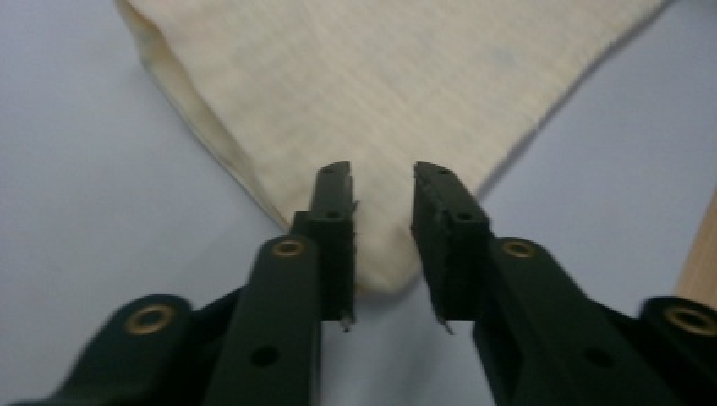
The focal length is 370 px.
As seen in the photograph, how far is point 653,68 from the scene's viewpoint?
0.183 metres

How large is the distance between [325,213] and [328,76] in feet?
0.300

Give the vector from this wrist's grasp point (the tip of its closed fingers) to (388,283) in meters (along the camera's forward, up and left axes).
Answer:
(-0.006, -0.021, 0.001)

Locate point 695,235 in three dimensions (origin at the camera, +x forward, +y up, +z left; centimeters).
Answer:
(14.4, -1.3, -13.3)

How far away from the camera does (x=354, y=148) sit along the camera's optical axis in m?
0.138

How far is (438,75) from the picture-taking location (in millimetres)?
163

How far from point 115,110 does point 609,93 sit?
8.37 inches

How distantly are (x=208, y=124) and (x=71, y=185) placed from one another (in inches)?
1.94

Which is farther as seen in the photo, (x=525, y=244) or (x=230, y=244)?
(x=230, y=244)

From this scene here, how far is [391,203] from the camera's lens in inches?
4.96

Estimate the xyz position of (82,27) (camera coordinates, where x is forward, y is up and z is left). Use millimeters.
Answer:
(152, 73, 116)

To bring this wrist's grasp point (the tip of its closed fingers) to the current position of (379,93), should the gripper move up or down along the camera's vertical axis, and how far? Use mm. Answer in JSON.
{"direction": "up", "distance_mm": 48}

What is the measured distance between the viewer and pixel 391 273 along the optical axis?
108mm

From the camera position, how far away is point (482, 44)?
6.85 inches

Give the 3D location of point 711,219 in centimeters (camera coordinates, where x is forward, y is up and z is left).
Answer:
(14.8, -0.6, -14.3)

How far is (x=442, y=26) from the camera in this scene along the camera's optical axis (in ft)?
0.580

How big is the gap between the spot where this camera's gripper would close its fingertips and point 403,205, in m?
0.016

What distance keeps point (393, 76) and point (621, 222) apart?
0.109 metres

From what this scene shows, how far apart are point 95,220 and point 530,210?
152 mm

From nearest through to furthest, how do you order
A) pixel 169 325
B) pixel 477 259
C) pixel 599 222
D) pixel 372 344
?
pixel 169 325
pixel 477 259
pixel 372 344
pixel 599 222

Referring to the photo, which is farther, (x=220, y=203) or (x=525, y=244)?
(x=220, y=203)

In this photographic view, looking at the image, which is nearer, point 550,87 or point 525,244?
point 525,244

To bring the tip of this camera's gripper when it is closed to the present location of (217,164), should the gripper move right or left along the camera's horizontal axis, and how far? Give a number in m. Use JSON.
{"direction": "left", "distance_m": 0.061}

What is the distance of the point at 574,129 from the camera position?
159 millimetres

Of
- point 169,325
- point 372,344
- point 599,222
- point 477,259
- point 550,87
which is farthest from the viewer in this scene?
point 550,87

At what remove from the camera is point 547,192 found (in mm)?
144

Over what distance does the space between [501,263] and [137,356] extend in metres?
0.064
